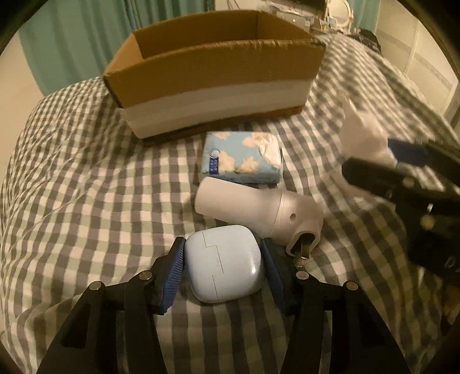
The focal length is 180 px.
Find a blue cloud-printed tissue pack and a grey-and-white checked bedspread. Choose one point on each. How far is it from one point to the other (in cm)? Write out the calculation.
Blue cloud-printed tissue pack: at (243, 157), depth ≈ 14.7 cm
Grey-and-white checked bedspread: at (86, 173), depth ≈ 15.6 cm
Offset across the image ≈ 17.1 cm
Depth offset = 15.6 - 14.7 = 0.9 cm
Total distance = √(offset across the image² + depth offset²) = √(17.1² + 0.9²) = 17.1 cm
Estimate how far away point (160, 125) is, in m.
0.161
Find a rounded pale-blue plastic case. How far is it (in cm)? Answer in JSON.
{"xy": [224, 263], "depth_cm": 9.3}
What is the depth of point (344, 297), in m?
0.055
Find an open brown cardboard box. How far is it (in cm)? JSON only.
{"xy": [213, 78], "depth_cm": 12.5}
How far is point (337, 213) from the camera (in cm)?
13.4
